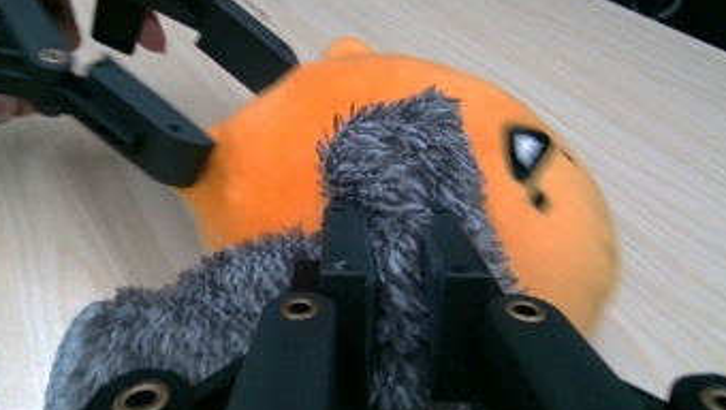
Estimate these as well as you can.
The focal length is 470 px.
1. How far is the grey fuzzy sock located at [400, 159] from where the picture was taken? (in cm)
10 cm
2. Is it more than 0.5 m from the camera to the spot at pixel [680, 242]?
No
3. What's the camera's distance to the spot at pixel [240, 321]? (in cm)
9 cm
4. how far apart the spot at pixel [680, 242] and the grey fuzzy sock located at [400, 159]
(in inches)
9 in
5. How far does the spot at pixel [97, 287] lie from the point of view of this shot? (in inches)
7 in
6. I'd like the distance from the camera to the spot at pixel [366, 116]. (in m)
0.12 m
